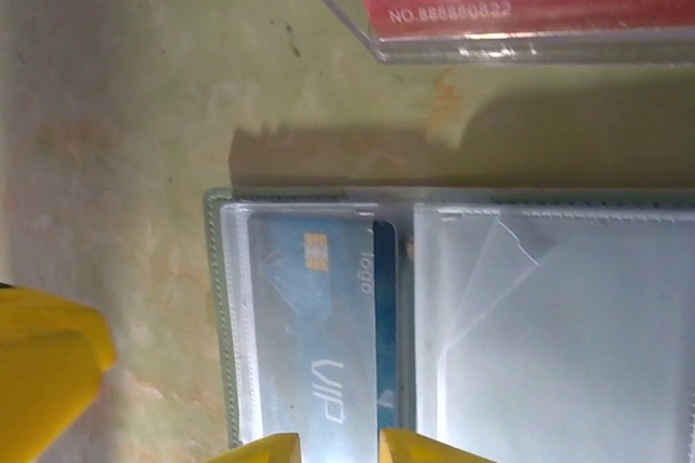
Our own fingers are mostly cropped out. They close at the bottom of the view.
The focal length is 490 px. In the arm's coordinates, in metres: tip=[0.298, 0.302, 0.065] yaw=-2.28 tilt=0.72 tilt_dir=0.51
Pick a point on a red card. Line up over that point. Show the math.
Red card: pixel (417, 1)
Spot straight below the gripper: (442, 378)
Gap right in the picture ≈ -0.003 m
Gap up in the picture ≈ 0.088 m
Picture right, in the arm's axes = (cos(yaw), sin(yaw)) = (cos(-2.28), sin(-2.28)) = (-0.651, -0.759)
Picture up, in the arm's axes = (-sin(yaw), cos(yaw)) = (0.759, -0.651)
Move = gap right · picture right + gap up · picture up = -0.003 · (-0.651, -0.759) + 0.088 · (0.759, -0.651) = (0.069, -0.055) m
Target = tip + move = (0.298, 0.302) + (0.069, -0.055) = (0.367, 0.247) m
Length of the move = √(0.069² + (-0.055)²) = 0.088 m
Lined up to begin with (within 0.02 m)? 0.088 ≥ 0.02, so no
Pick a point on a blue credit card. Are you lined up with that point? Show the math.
Blue credit card: pixel (323, 335)
Spot straight below the gripper: (442, 378)
Gap right in the picture ≈ -0.039 m
Gap up in the picture ≈ 0.004 m
Picture right, in the arm's axes = (cos(yaw), sin(yaw)) = (cos(-2.28), sin(-2.28)) = (-0.651, -0.759)
Picture up, in the arm's axes = (-sin(yaw), cos(yaw)) = (0.759, -0.651)
Move = gap right · picture right + gap up · picture up = -0.039 · (-0.651, -0.759) + 0.004 · (0.759, -0.651) = (0.028, 0.027) m
Target = tip + move = (0.298, 0.302) + (0.028, 0.027) = (0.326, 0.329) m
Length of the move = √(0.028² + 0.027²) = 0.039 m
Lined up (within 0.02 m)? 0.039 ≥ 0.02, so no
